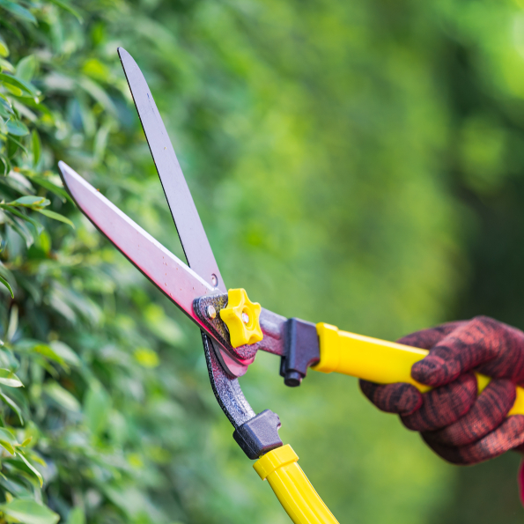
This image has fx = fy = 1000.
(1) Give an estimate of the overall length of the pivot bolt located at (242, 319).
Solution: Estimated 3.9 cm.
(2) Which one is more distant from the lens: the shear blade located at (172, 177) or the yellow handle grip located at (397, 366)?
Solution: The yellow handle grip sits farther back.
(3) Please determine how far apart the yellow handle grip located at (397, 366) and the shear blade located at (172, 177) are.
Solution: About 24.7 cm apart.
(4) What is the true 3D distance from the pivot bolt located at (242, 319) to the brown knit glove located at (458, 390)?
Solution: The distance is about 21.1 cm.
